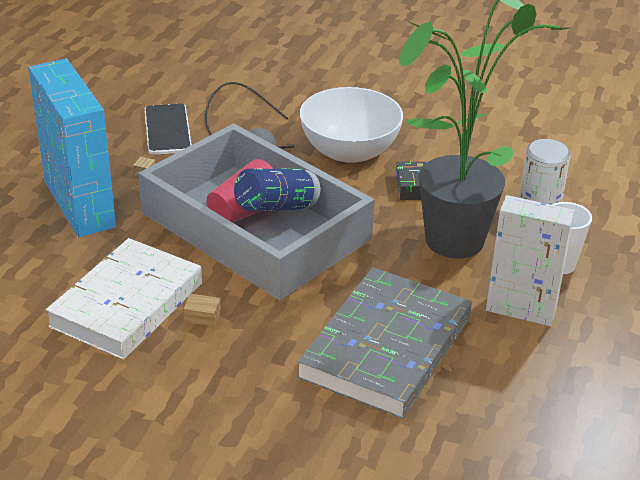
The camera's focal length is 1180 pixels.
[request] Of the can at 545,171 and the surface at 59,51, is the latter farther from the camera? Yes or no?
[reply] Yes.
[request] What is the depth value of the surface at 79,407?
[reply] 1.50 metres.
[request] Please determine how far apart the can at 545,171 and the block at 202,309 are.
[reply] 0.56 metres.
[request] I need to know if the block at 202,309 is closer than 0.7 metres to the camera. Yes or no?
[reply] No.
